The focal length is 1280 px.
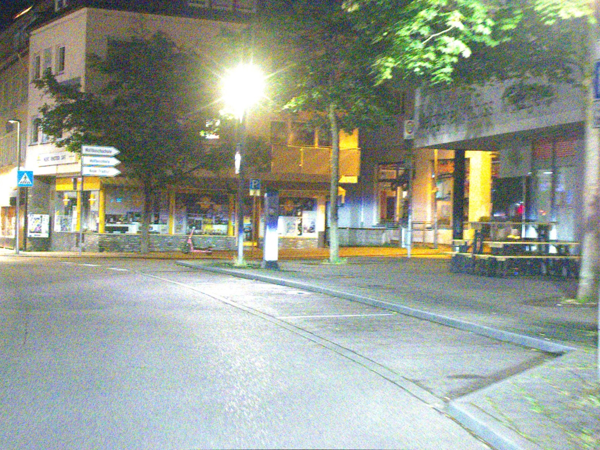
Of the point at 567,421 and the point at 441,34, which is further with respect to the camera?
the point at 441,34

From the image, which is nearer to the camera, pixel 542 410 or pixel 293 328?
pixel 542 410

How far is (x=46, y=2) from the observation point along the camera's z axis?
68.8 metres

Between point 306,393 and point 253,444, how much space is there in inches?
91.7

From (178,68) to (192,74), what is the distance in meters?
0.70

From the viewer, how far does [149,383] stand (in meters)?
11.4

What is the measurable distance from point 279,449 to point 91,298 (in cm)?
1376

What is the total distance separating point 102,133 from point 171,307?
3185cm

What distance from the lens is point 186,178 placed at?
162 ft

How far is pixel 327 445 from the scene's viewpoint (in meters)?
8.39

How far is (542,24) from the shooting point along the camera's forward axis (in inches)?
676

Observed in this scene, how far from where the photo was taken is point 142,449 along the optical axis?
324 inches

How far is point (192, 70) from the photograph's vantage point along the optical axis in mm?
49554

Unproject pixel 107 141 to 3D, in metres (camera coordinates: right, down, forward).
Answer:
(-7.17, -3.08, 47.87)

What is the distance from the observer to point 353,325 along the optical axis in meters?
16.9

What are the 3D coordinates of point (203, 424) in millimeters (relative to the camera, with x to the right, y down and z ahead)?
(-687, 1421, 9200)

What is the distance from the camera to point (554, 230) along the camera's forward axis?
28003 mm

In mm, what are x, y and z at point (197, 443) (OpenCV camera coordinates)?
(-679, 1439, 8525)

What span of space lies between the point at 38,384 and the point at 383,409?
3190 mm

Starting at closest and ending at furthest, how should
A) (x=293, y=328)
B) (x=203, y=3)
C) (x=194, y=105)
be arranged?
1. (x=293, y=328)
2. (x=194, y=105)
3. (x=203, y=3)

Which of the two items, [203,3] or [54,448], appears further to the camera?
[203,3]

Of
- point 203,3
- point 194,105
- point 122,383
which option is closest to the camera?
point 122,383

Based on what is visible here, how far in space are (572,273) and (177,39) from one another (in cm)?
2598
